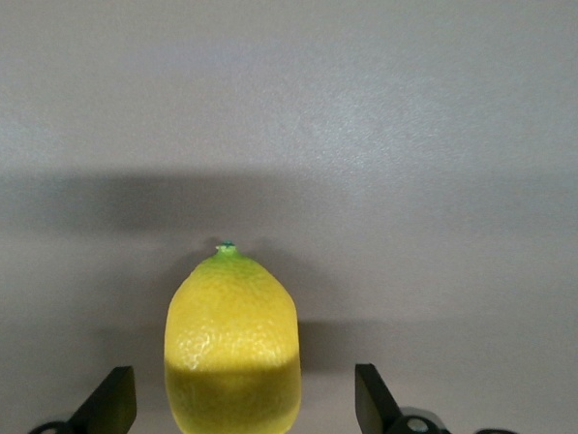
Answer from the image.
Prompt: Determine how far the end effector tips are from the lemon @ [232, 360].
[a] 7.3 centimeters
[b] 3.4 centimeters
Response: [b] 3.4 centimeters

